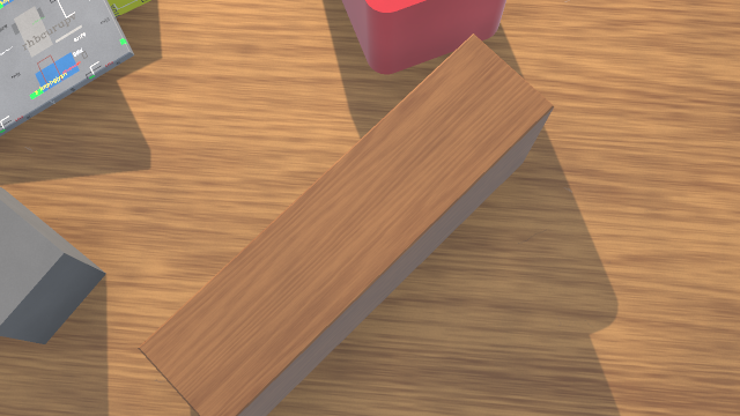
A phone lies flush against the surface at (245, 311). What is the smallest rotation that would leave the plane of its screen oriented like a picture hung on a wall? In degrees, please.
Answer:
90
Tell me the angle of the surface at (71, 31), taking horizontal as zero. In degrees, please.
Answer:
10
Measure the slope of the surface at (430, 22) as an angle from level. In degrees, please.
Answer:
90
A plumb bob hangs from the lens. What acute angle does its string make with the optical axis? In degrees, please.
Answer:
14
